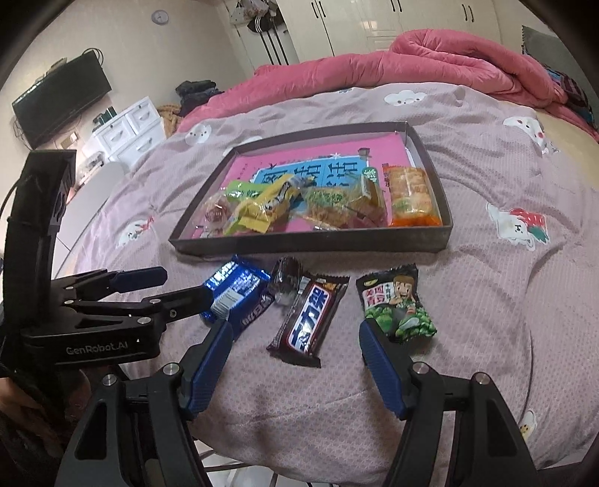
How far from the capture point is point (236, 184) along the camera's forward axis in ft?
0.915

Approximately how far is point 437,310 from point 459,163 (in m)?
0.209

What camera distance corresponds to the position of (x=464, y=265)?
0.154 m

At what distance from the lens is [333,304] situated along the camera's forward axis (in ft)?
0.570

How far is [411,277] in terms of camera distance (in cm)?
16.2

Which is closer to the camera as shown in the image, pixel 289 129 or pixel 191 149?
pixel 289 129

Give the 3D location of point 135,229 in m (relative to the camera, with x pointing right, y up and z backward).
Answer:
(-0.318, 0.064, -0.369)

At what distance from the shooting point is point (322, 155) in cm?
31.6

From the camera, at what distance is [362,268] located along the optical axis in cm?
19.3

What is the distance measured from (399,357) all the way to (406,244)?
12.0 centimetres

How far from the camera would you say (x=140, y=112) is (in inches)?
42.39

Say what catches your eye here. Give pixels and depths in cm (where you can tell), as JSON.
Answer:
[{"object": "wall television", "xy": [60, 100]}, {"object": "green-pea packet", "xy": [396, 304], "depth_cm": 14.2}, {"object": "dark chocolate bar", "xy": [308, 318], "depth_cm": 16.3}]

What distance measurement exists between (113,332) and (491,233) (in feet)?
0.937

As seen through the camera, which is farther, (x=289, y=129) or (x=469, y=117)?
(x=289, y=129)

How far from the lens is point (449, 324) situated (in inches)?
5.24

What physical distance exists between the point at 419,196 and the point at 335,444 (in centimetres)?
21.0

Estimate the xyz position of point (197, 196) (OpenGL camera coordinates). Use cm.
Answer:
(-14.3, 9.5, -29.9)

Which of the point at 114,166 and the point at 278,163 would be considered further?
the point at 114,166
